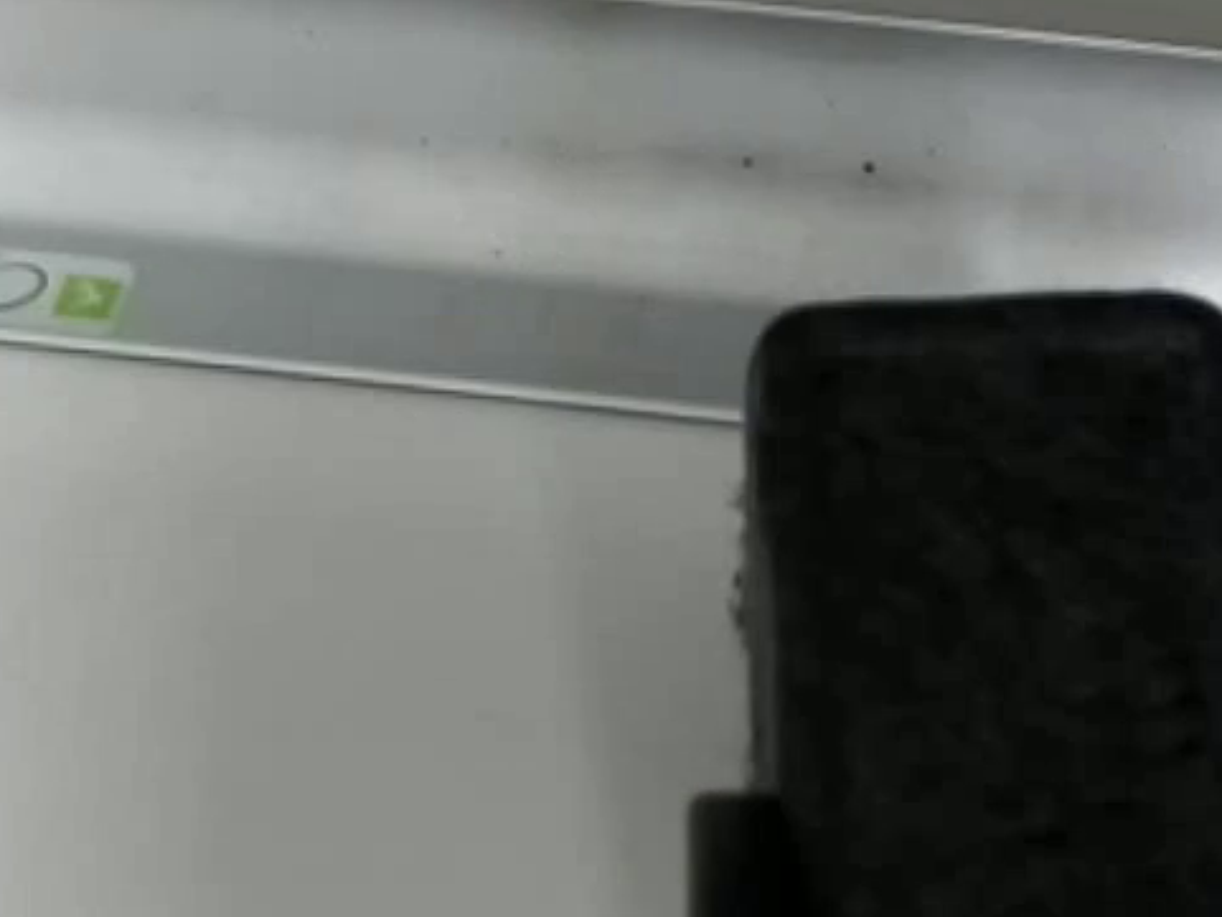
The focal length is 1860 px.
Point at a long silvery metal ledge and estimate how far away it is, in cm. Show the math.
Location: (425, 171)
Endpoints: (732, 420), (786, 7)
Span in the image = √((786 − 732)² + (420 − 7)²) = 417 px
Actual span ≈ 6.1 cm
Depth = focal length × actual span ÷ span in the image = 1860 × 6.1 ÷ 417 = 27.2 cm
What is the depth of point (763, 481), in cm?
18.0
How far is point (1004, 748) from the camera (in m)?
0.165
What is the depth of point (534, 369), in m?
0.294
